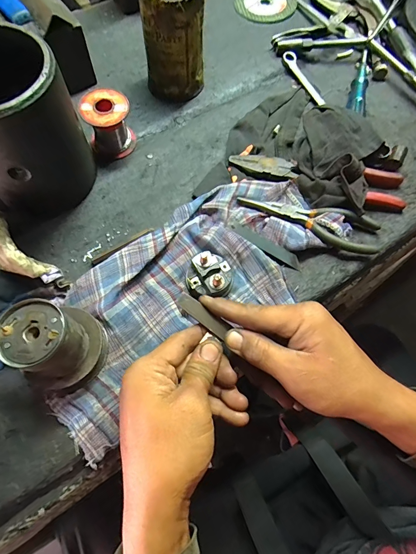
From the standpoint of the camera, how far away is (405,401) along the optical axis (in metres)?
0.23

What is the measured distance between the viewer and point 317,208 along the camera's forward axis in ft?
1.15

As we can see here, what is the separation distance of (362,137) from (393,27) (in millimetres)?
263

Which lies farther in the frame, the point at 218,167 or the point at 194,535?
the point at 218,167

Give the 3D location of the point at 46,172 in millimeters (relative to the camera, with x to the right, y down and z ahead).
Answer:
(-156, -101, 310)

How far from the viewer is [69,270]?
339mm

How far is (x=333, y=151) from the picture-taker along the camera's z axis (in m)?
0.36

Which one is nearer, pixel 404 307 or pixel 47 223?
pixel 47 223

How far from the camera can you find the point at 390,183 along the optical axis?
1.235 feet

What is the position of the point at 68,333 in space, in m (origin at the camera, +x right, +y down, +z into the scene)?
(-0.104, 0.042, 0.239)

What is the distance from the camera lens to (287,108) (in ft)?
1.43

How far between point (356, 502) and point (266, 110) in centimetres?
51.3

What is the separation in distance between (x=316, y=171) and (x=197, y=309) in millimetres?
219

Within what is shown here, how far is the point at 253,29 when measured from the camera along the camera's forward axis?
514mm

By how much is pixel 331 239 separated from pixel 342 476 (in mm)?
318

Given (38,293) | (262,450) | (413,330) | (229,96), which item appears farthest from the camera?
(413,330)

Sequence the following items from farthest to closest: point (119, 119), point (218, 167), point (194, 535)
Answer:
point (218, 167), point (119, 119), point (194, 535)

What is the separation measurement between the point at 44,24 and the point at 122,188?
0.649 ft

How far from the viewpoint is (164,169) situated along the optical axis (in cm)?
38.7

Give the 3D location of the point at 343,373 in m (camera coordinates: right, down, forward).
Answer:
(0.097, 0.069, 0.228)

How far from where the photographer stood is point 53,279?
0.31 meters

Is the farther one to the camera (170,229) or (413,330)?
(413,330)

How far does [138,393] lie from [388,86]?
20.36 inches
